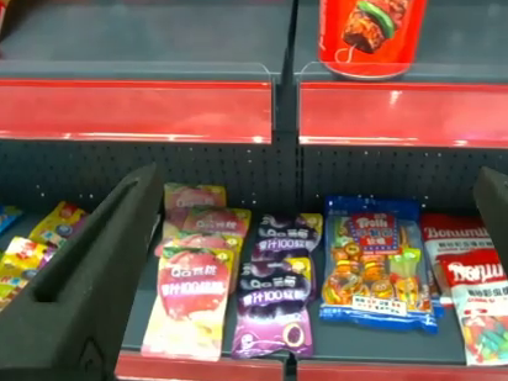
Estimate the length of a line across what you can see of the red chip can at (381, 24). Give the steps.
Real span ≈ 6.1 cm
Edge pixels: (319, 24), (421, 24)
Apparent span = 421 - 319 = 102 px
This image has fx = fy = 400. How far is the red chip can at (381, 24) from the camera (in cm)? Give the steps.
Depth = focal length · real span / apparent span = 400 · 6.1 / 102 = 23.9 cm
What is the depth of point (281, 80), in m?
0.263
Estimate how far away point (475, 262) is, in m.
0.599
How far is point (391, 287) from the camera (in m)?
0.579
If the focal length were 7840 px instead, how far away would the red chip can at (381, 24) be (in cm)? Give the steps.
Depth = focal length · real span / apparent span = 7840 · 6.1 / 102 = 468.9 cm
